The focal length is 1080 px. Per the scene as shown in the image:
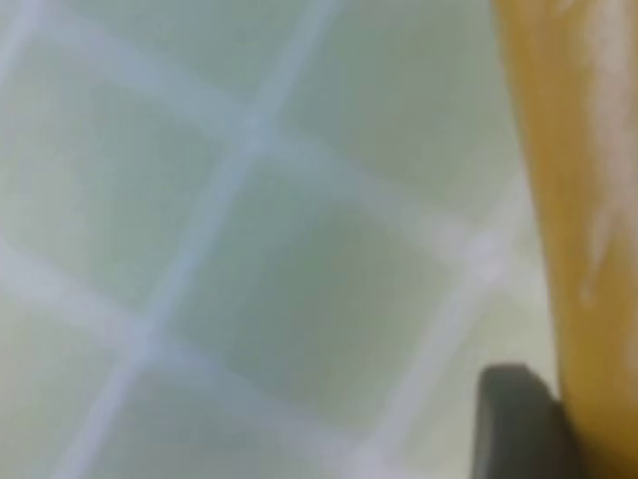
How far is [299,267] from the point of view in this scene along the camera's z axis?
0.20 meters

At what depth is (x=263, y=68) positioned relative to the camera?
201mm

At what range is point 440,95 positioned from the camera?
0.648 feet

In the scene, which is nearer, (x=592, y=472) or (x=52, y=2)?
(x=592, y=472)

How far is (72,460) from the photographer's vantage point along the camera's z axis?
20.4 cm

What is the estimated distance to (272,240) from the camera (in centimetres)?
20.1

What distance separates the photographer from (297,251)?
0.20m

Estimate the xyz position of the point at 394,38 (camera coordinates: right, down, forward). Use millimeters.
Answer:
(14, -37, 198)

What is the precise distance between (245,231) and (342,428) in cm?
4.1

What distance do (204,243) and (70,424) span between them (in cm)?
4.3

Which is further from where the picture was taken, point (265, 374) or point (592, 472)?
point (265, 374)

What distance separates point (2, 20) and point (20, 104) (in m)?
0.02

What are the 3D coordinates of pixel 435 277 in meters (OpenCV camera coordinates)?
(0.021, 0.007, 0.198)

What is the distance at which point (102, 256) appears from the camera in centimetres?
20.4

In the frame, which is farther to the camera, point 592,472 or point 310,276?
point 310,276

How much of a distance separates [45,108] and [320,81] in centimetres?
5.2

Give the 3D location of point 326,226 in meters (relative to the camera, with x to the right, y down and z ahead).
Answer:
(0.001, -0.002, 0.200)

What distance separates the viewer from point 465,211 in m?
0.20

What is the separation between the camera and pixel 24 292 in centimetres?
20.6

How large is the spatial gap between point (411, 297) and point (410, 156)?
26 mm

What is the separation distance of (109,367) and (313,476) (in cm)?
4.3
